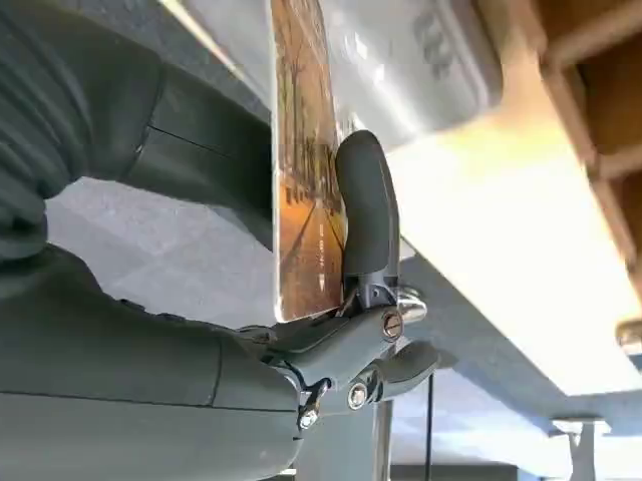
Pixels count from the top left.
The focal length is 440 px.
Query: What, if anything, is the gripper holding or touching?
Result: A thin card-like item with an orange picture
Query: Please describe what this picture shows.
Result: A dark robotic hand holds a thin item printed with an orange, tree-lined scene beside a pale tabletop, with a grey floor visible below.
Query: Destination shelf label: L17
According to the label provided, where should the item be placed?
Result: The item should be placed at shelf L17.
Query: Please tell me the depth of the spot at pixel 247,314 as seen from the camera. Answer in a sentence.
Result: That's 93.1 in.
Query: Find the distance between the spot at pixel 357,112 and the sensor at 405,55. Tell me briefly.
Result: 1.2 in
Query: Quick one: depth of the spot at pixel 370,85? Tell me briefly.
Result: Maybe 6.5 in.
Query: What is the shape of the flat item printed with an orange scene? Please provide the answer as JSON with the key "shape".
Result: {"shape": "rectangular"}
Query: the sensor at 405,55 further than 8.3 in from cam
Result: no
